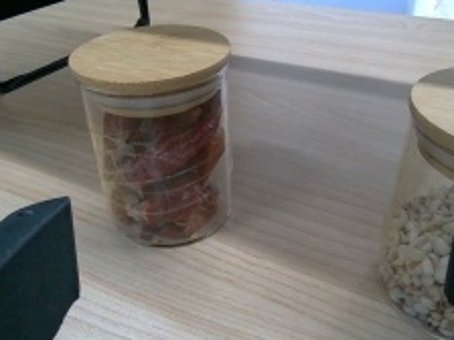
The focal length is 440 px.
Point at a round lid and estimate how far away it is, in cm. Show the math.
Location: (153, 59)
Edge pixels: (75, 73), (229, 47)
Apparent span = √((229 - 75)² + (73 - 47)²) = 156 px
True span ≈ 6.3 cm
Depth = focal length × true span / apparent span = 440 × 6.3 / 156 = 17.8 cm
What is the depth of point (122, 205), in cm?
20.4
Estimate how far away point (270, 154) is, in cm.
27.4
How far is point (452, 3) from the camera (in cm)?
274.5
